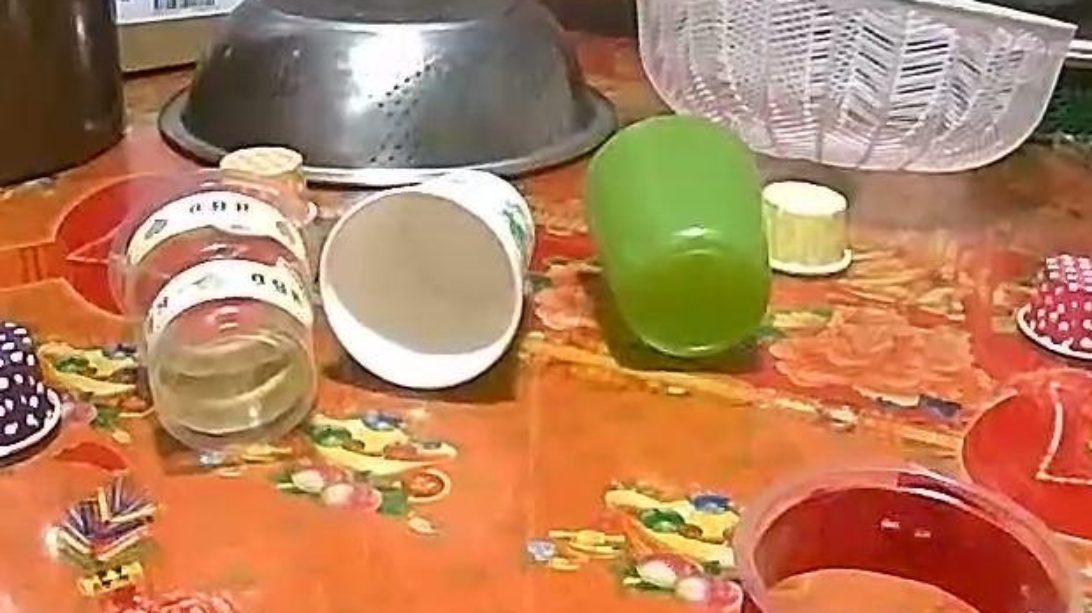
[INFO] farther of the green plastic cup and the red flowered table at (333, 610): The green plastic cup
[INFO] width of the green plastic cup: 2.5 inches
